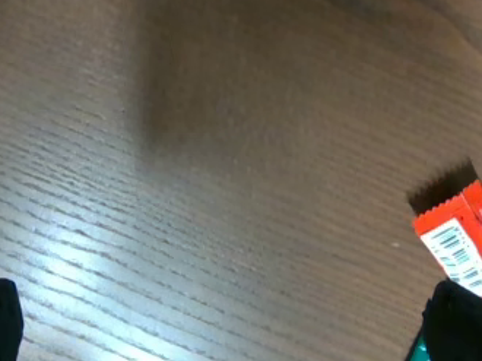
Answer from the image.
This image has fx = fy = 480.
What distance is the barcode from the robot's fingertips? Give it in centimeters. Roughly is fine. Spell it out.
Thirteen centimetres.
